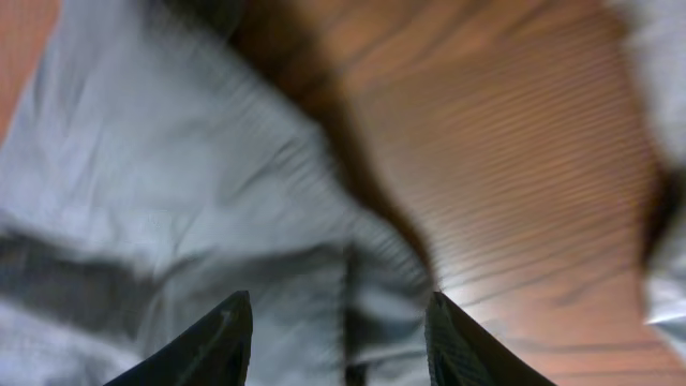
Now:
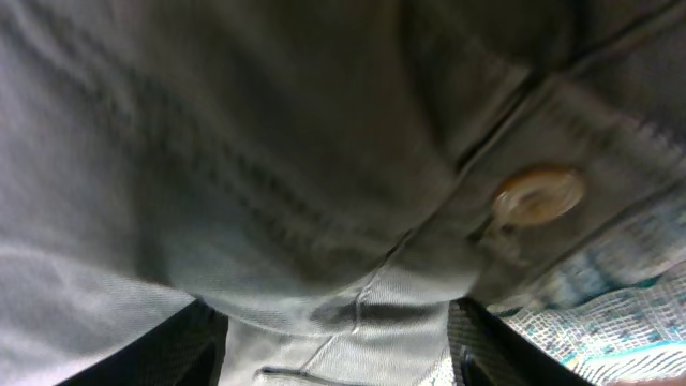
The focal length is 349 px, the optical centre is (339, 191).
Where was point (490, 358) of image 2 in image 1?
on the gripper
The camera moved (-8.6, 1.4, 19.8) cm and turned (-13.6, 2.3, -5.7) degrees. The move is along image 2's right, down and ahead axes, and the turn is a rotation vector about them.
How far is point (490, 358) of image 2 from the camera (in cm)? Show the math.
In image 1: it moves with the camera, so can't triangulate
Depth ≈ 7.5 cm
